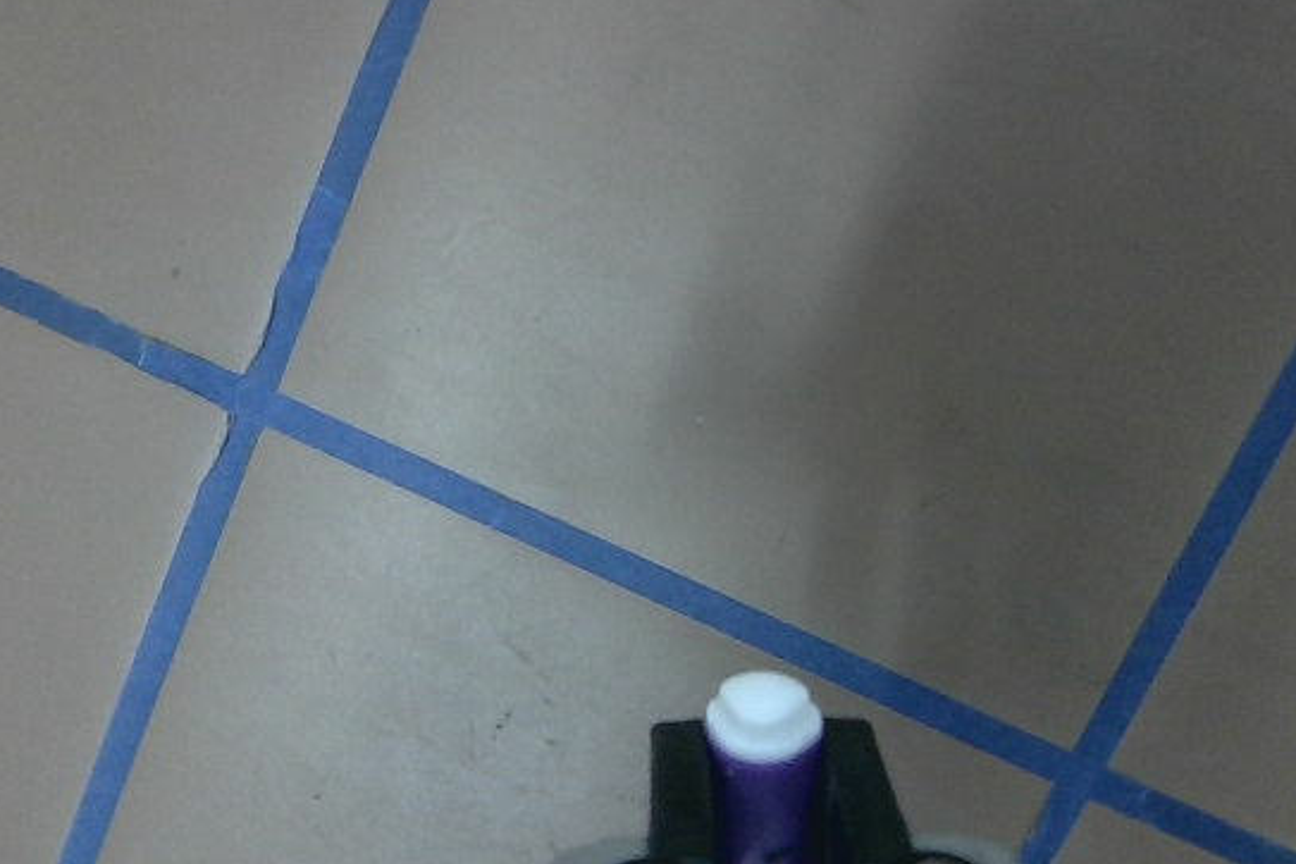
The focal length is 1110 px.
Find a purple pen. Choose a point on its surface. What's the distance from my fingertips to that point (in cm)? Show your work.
Where the fingertips would meet: at (760, 790), depth ≈ 16.0 cm
Purple pen: at (760, 717), depth ≈ 15.0 cm
Ahead = object depth − fingertip depth = 15.0 − 16.0 = -1.0 cm
Right of the fingertips ≈ -0.1 cm
Down from the fingertips ≈ -1.4 cm
Total distance = √(ahead² + right² + down²) = √((-1.0)² + (-0.1)² + (-1.4)²) = 1.7 cm
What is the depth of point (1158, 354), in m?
0.276
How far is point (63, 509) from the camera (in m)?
0.302
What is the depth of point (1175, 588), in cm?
28.6
